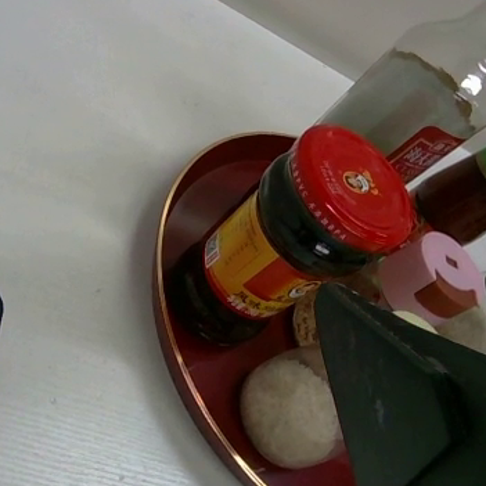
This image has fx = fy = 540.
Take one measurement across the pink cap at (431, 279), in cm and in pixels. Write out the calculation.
Real size ≈ 5.5 cm
Opposite edges: (389, 304), (470, 258)
Apparent size = sqrt((470 - 389)^2 + (304 - 258)^2) = 93 px
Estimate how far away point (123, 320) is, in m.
0.312
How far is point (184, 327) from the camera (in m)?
0.322
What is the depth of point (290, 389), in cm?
30.0
